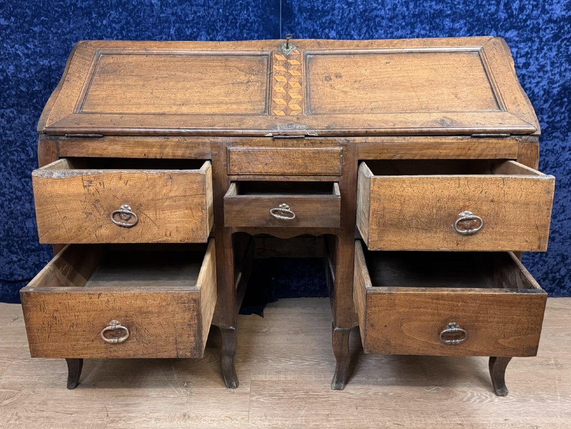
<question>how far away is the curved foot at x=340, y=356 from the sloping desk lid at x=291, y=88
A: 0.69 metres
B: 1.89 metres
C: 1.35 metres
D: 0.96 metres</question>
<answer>A: 0.69 metres</answer>
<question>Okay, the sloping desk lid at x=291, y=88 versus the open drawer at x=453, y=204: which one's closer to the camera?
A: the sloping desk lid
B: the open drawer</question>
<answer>B: the open drawer</answer>
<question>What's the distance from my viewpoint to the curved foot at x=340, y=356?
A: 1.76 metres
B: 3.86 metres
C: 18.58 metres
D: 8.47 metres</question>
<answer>A: 1.76 metres</answer>
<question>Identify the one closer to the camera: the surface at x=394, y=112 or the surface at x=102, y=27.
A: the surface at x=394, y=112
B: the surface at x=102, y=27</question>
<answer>A: the surface at x=394, y=112</answer>
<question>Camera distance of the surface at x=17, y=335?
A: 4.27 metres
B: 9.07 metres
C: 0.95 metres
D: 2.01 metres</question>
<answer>D: 2.01 metres</answer>
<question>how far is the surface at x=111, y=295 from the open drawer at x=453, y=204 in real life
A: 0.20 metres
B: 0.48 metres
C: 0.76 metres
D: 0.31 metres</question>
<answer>C: 0.76 metres</answer>
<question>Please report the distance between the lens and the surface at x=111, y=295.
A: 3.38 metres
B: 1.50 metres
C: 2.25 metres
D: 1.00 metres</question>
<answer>B: 1.50 metres</answer>
